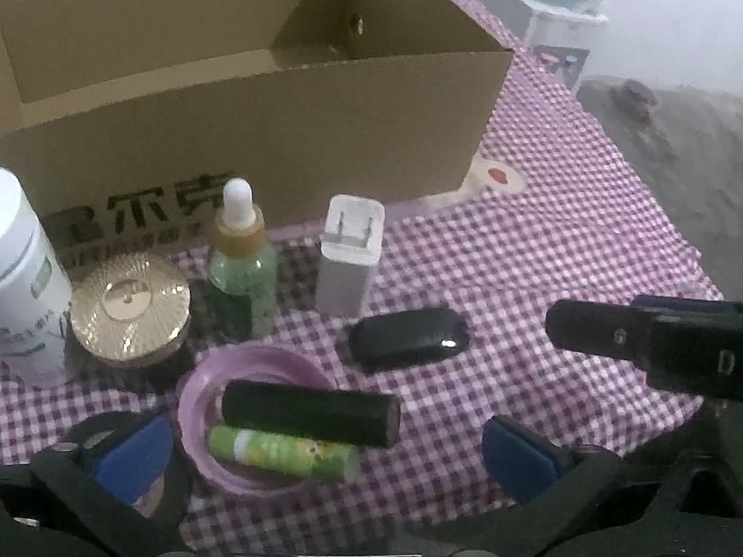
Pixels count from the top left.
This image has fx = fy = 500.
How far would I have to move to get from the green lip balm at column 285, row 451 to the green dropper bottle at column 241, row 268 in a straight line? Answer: They're about 7.4 centimeters apart.
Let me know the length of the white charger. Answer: I make the white charger about 6.1 centimeters.
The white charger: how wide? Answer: Roughly 2.6 centimeters.
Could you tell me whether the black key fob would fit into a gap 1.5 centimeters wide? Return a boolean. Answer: false
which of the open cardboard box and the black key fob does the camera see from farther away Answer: The farther one is the black key fob.
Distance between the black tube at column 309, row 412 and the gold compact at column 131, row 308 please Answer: I'd say 8.7 centimeters.
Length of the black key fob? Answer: Around 6.4 centimeters long.
